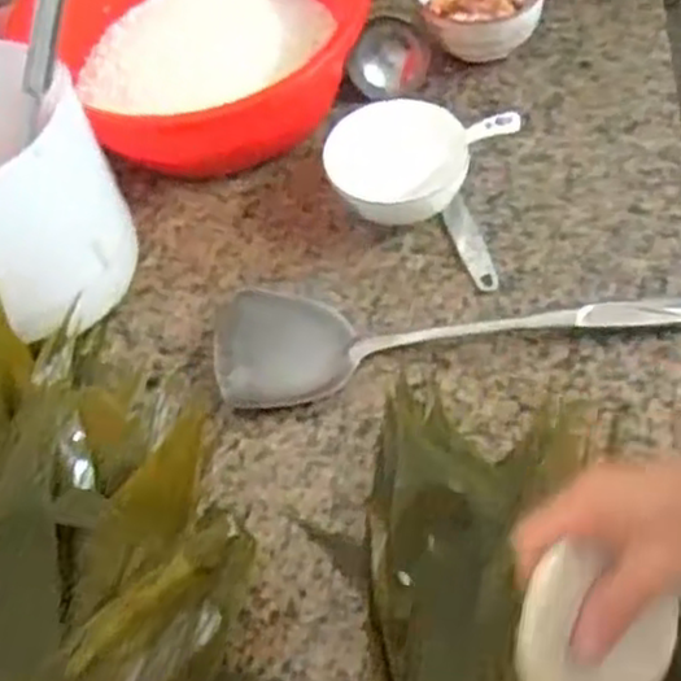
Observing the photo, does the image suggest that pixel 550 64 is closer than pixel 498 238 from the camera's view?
No

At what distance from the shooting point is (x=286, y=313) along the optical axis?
66.5 cm

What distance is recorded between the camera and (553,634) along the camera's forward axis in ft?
1.360

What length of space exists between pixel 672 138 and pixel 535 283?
0.608 feet

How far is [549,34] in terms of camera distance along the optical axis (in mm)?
813

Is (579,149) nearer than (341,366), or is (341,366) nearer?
(341,366)

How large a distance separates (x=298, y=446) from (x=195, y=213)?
0.792 ft

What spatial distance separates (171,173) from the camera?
0.767 metres

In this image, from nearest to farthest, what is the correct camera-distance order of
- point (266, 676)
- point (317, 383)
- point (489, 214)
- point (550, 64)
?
point (266, 676) < point (317, 383) < point (489, 214) < point (550, 64)

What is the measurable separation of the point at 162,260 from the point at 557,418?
0.335 metres

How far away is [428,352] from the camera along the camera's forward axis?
64.2 centimetres

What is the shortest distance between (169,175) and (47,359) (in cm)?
19.9

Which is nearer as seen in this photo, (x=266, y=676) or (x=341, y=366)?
(x=266, y=676)

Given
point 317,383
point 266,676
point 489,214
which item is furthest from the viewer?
point 489,214

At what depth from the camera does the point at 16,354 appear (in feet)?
1.740

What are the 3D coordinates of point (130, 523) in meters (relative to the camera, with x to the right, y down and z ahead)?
(-0.108, 0.096, 0.499)

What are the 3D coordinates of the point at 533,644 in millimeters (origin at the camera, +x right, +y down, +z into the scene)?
(91, 141, 415)

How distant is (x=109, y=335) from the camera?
70.0cm

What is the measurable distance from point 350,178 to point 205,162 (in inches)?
5.34

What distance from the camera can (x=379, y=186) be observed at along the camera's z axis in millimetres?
669

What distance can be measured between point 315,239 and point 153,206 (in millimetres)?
140

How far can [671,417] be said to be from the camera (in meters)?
0.584

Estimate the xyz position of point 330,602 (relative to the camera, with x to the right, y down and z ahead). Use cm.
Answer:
(-0.3, 15.8, 55.6)
